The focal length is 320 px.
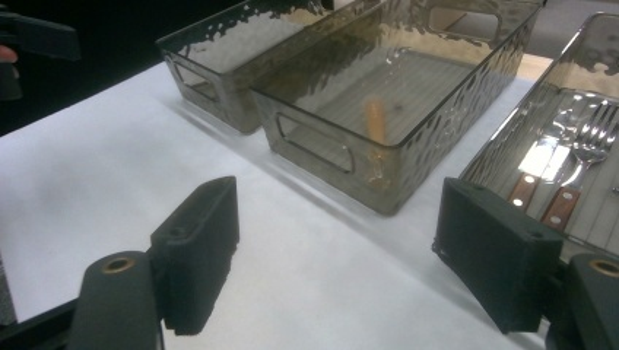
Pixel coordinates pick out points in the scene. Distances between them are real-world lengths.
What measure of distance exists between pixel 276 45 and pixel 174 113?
172 mm

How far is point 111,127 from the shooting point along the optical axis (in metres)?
0.410

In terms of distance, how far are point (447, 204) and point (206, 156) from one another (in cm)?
29.4

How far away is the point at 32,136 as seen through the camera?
42.1 cm

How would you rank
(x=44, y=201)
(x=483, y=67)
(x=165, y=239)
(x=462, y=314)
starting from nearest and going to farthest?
(x=165, y=239) → (x=462, y=314) → (x=483, y=67) → (x=44, y=201)

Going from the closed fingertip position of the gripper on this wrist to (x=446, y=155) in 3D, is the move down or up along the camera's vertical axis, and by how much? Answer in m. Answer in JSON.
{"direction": "up", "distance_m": 0.025}

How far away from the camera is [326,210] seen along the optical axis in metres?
0.270

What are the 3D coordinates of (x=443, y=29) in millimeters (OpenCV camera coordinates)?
(166, -180, 392)

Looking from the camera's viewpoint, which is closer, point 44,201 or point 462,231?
point 462,231

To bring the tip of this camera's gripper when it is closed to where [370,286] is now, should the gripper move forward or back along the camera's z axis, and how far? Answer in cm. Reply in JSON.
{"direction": "forward", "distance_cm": 10.8}

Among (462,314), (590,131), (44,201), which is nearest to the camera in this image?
(462,314)

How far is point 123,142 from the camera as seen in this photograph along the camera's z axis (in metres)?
0.383

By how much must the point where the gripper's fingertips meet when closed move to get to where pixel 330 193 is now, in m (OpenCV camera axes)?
(0.010, 0.010, 0.170)

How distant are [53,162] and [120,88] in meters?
0.158

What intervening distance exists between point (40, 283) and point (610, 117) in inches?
20.73

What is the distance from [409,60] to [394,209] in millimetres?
249

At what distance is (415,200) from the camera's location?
26.4 cm

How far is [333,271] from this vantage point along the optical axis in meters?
0.231

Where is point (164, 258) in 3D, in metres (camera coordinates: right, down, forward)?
(-0.029, 0.017, 0.064)

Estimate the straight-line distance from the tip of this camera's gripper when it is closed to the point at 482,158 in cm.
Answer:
12.2

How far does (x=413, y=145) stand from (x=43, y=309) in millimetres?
305

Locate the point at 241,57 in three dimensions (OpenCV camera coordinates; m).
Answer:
(-0.102, -0.178, 0.479)

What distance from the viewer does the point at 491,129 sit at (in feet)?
1.007

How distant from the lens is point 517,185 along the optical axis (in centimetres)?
24.4

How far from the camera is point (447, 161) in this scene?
11.30 inches

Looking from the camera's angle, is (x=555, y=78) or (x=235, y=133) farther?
(x=235, y=133)

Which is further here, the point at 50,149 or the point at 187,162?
the point at 50,149
